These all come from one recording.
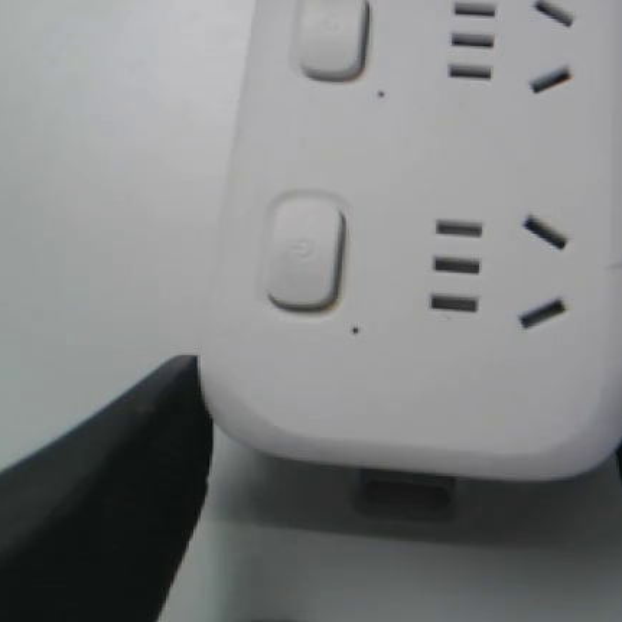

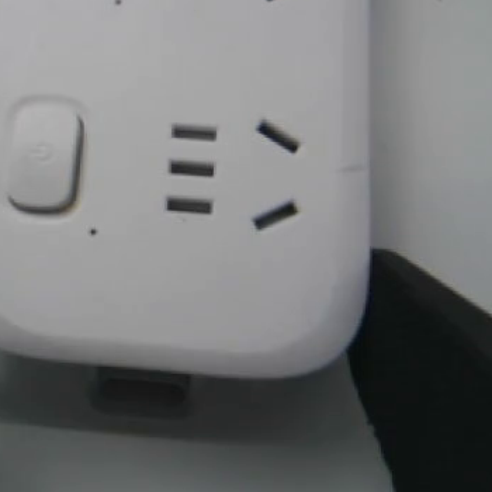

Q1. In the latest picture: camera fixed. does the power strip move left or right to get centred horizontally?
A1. Right

